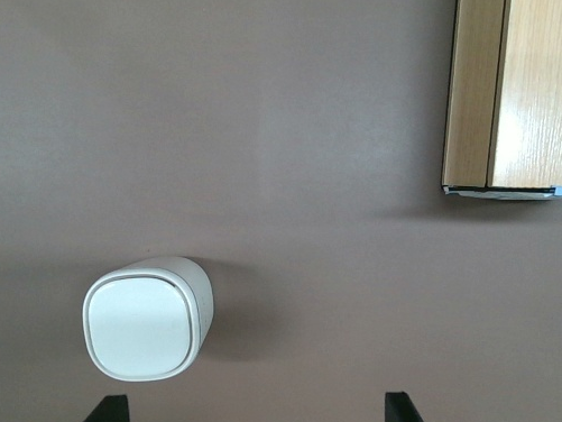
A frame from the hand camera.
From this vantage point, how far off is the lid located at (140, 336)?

Approx. 488 millimeters.

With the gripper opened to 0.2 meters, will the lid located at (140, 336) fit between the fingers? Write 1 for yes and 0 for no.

1

